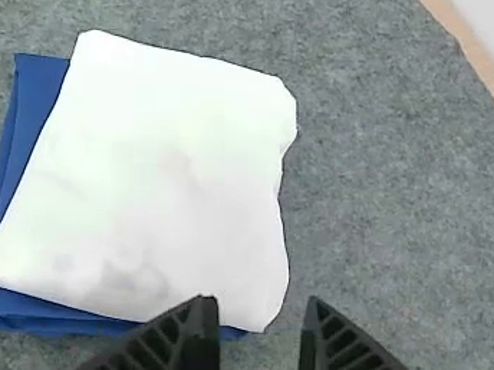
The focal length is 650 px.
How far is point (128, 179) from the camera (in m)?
0.302
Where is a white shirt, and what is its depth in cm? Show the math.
Pixel: (148, 202)
Endpoints: (118, 317), (189, 55)
Span in pixels = √((189 − 118)² + (317 − 55)²) = 271 px
True span ≈ 13.5 cm
Distance = focal length × true span / span in pixels = 650 × 13.5 / 271 = 32.4 cm
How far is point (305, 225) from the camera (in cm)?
35.8
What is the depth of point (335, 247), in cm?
35.9
